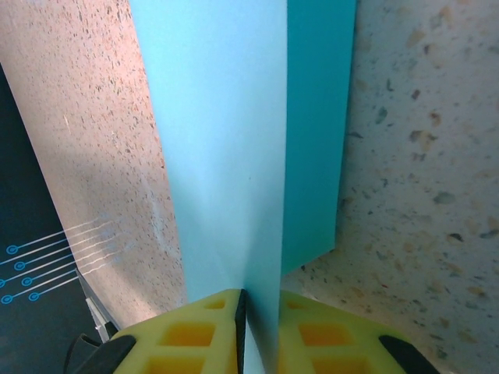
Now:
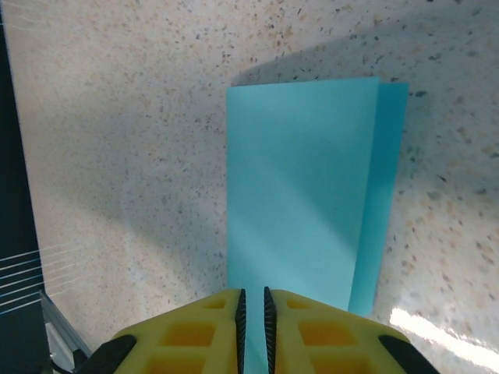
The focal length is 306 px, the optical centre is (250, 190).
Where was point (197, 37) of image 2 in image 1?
out of view
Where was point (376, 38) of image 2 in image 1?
out of view
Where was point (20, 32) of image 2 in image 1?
out of view
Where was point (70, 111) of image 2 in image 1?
[37, 69]
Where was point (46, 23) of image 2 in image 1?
out of view
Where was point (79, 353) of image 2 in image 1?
[110, 325]
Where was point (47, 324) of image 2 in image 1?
[87, 299]
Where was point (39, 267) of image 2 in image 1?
[69, 247]
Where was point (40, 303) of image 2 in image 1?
[78, 280]
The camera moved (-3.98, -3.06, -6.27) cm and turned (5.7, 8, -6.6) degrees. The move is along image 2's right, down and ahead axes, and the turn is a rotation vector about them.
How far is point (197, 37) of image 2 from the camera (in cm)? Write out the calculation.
In image 1: out of view, so can't triangulate
Depth by eye ≈ 19.2 cm
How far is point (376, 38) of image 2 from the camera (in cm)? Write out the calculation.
In image 1: out of view, so can't triangulate
Depth by eye ≈ 12.2 cm
